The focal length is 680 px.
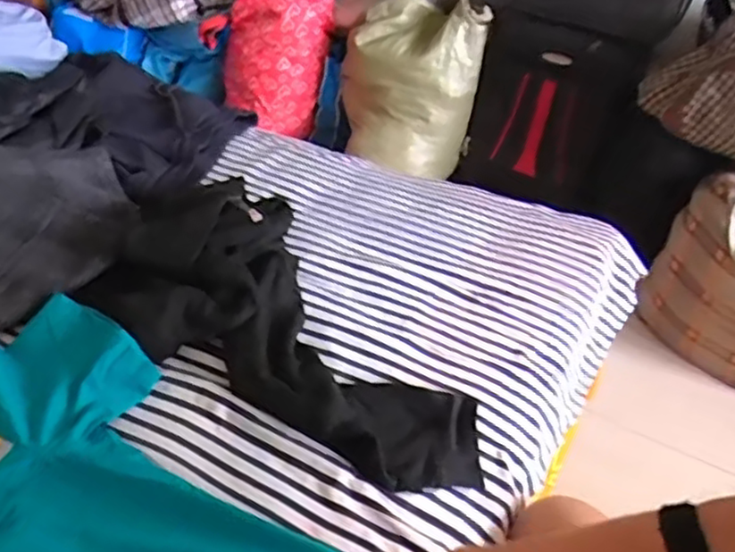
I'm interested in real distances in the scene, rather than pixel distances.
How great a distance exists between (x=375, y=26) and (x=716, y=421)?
3.827ft

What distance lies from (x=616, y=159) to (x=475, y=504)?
3.579ft

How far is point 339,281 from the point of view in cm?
87.5

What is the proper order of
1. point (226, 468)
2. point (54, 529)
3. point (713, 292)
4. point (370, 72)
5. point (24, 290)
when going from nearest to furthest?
point (54, 529) < point (226, 468) < point (24, 290) < point (713, 292) < point (370, 72)

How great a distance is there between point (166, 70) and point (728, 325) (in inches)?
64.42

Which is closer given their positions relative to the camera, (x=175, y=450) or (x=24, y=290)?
(x=175, y=450)

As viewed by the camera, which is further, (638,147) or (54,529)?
(638,147)

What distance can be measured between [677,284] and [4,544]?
1.32 meters

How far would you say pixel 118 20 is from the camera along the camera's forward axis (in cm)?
189.4

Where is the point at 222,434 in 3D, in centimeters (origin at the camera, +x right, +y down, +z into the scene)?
(-14.6, 15.9, 67.9)

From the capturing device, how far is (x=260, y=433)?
26.63 inches

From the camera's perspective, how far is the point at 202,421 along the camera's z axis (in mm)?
688

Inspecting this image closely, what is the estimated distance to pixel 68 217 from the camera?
0.83 metres

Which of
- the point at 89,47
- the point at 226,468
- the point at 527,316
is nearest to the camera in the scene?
the point at 226,468

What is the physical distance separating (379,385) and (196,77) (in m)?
1.72

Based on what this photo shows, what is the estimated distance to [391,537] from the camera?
61.2 cm

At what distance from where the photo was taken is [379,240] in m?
0.94

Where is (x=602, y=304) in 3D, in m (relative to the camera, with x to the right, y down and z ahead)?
(0.313, 0.037, 0.928)

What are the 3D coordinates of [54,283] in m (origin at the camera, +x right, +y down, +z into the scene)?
(-0.371, 0.009, 0.782)

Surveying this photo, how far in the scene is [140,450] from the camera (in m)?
0.65

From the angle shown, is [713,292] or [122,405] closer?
[122,405]

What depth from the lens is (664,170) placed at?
4.916ft

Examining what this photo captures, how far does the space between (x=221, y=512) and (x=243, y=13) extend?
1448mm
